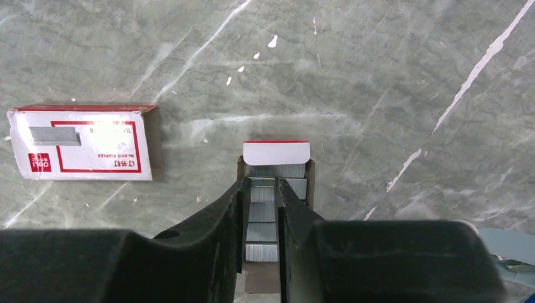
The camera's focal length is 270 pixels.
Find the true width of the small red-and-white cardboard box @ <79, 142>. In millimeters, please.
roughly 38 mm
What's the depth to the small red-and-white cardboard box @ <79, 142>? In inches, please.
roughly 5.4 in
